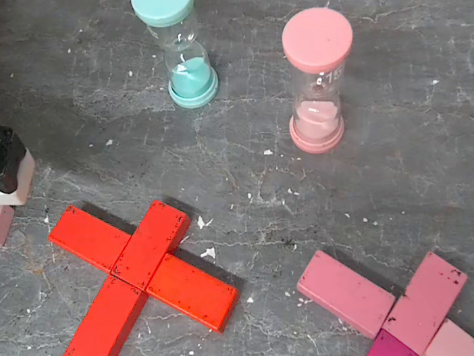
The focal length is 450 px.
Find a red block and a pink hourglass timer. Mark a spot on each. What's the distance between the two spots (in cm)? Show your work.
Red block: at (101, 335), depth ≈ 30.6 cm
Pink hourglass timer: at (317, 31), depth ≈ 28.5 cm
Gap in the image plane ≈ 23.3 cm
Depth gap = 30.6 − 28.5 = 2.1 cm
Total distance = √(gap in the image plane² + depth gap²) = √(23.3² + 2.1²) = 23.4 cm
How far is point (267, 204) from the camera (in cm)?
34.9
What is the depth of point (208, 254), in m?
0.34
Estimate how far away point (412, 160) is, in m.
0.35
